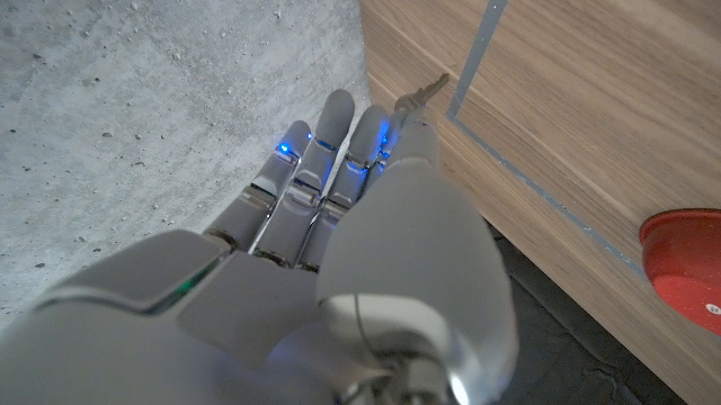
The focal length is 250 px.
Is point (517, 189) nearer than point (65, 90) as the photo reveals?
No

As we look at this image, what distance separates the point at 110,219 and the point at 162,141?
0.135m

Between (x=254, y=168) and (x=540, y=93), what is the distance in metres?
0.485

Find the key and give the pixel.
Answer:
[426, 92]

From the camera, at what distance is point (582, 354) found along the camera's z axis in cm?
60.6

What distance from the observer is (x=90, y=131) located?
27.4 centimetres

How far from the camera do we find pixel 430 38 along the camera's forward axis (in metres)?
0.358

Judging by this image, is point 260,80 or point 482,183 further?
point 482,183

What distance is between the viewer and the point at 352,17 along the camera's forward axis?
0.439 m

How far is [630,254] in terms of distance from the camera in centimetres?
35.9

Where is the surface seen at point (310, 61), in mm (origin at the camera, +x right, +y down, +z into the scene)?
(-80, -240, 440)

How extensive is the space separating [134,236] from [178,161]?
0.477ft

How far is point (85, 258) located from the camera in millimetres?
367

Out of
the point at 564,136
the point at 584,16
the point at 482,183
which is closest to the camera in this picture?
the point at 584,16

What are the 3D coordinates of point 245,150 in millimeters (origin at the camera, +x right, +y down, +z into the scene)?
(-207, -101, 466)

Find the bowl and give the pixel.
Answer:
[683, 268]

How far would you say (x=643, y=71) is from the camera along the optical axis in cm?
20.5

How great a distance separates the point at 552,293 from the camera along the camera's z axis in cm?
62.7

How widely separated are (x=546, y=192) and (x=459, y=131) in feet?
0.563
